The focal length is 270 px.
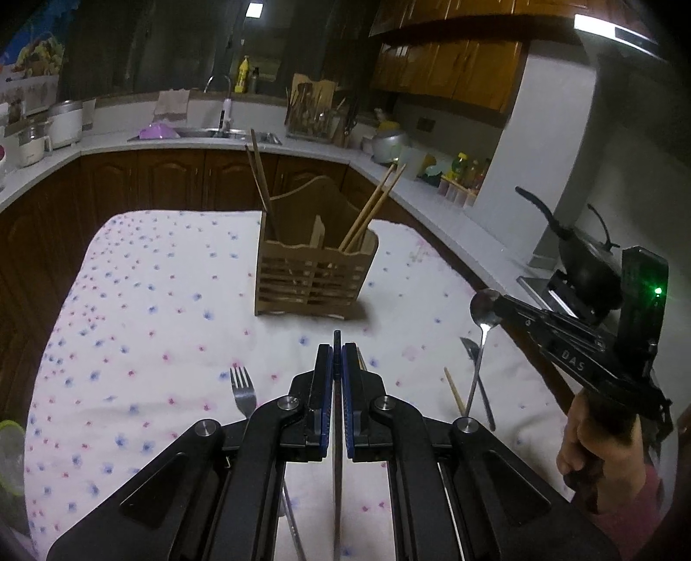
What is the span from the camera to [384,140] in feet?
4.272

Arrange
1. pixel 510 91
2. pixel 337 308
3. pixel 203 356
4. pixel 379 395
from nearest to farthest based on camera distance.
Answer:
pixel 379 395, pixel 203 356, pixel 337 308, pixel 510 91

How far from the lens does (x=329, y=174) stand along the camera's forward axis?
51.95 inches

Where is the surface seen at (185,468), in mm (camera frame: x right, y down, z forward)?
(-39, 47, 46)

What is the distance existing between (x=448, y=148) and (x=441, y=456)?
165.9 cm

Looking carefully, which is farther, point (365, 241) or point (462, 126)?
point (462, 126)

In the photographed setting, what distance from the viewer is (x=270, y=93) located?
4.803ft

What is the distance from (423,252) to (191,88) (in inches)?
71.17

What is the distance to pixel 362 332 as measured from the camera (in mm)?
392

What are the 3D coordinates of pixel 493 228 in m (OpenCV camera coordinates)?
(0.568, -0.198, 0.906)

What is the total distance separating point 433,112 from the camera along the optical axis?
1.448 m

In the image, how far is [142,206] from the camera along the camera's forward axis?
1026 millimetres

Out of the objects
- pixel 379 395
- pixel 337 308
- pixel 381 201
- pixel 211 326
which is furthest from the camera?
pixel 337 308

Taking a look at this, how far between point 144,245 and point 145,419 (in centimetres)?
34.1

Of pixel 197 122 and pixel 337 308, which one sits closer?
pixel 337 308

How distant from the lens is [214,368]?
270 mm

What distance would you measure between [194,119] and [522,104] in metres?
1.764

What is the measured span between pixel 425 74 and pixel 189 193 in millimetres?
1373

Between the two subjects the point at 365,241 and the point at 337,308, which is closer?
the point at 365,241

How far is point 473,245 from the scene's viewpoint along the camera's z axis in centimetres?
72.0

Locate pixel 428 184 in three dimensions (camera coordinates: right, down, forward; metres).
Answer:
(0.448, -0.512, 1.326)

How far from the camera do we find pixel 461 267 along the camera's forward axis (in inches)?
26.47

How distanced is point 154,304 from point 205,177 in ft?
3.356
